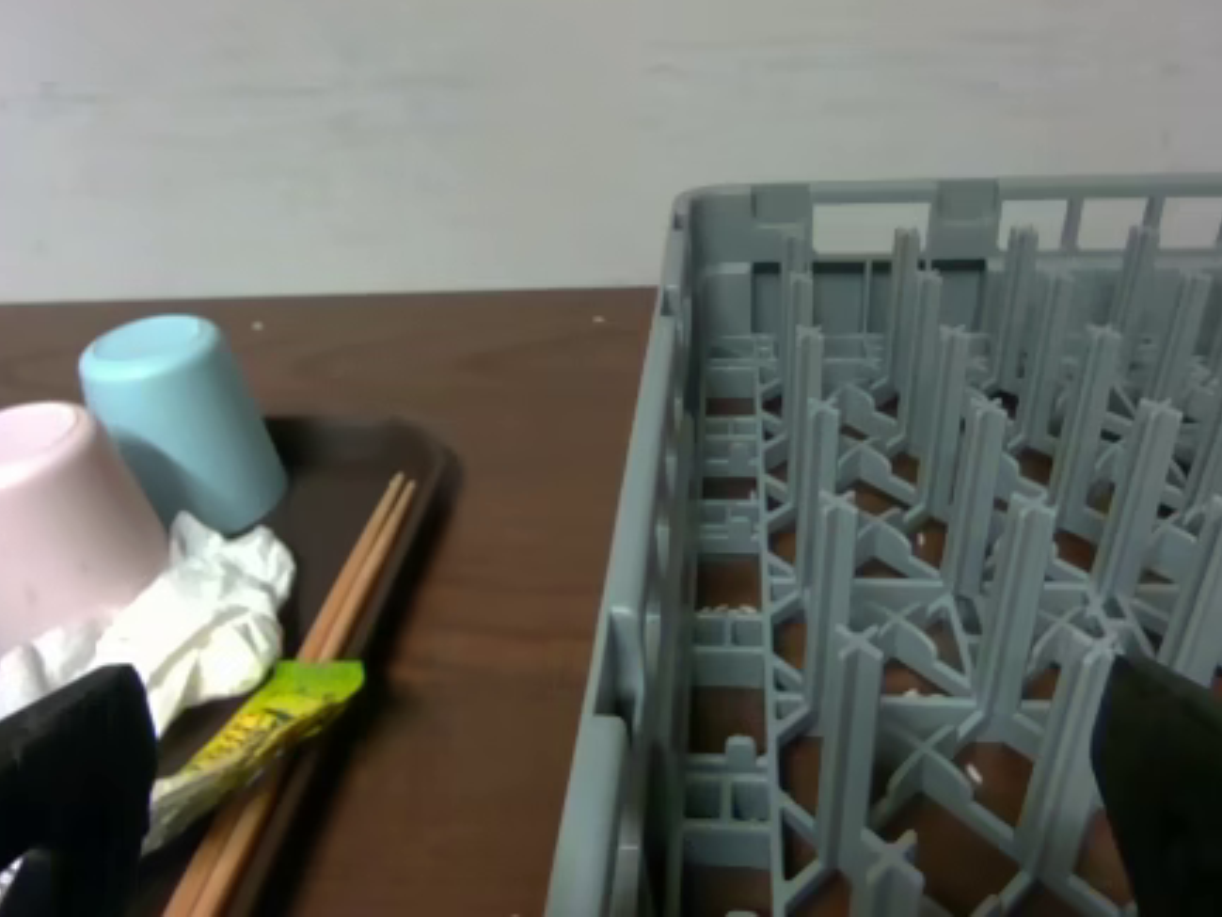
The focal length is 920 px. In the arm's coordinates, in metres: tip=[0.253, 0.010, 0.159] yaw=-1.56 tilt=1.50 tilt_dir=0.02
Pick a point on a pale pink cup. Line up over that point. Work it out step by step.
Pale pink cup: pixel (52, 534)
Going straight down, the gripper lands: below the image
Offset right in the image ≈ -0.206 m
Offset up in the image ≈ 0.182 m
Image right, in the arm's axes = (cos(yaw), sin(yaw)) = (cos(-1.56), sin(-1.56)) = (0.011, -1.000)
Image up, in the arm's axes = (-sin(yaw), cos(yaw)) = (1.000, 0.011)
Move = offset right · image right + offset up · image up = -0.206 · (0.011, -1.000) + 0.182 · (1.000, 0.011) = (0.180, 0.208) m
Goal = tip + move = (0.253, 0.010) + (0.180, 0.208) = (0.433, 0.218) m
Distance to move = √(0.180² + 0.208²) = 0.275 m
Lined up to begin with (within 0.02 m)? 0.275 ≥ 0.02, so no
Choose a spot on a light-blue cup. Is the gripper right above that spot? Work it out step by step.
Light-blue cup: pixel (170, 399)
Going straight down, the gripper lands: below the image
Offset right in the image ≈ -0.195 m
Offset up in the image ≈ 0.257 m
Image right, in the arm's axes = (cos(yaw), sin(yaw)) = (cos(-1.56), sin(-1.56)) = (0.011, -1.000)
Image up, in the arm's axes = (-sin(yaw), cos(yaw)) = (1.000, 0.011)
Move = offset right · image right + offset up · image up = -0.195 · (0.011, -1.000) + 0.257 · (1.000, 0.011) = (0.255, 0.198) m
Goal = tip + move = (0.253, 0.010) + (0.255, 0.198) = (0.508, 0.208) m
Distance to move = √(0.255² + 0.198²) = 0.323 m
Lined up (within 0.02 m)? 0.323 ≥ 0.02, so no
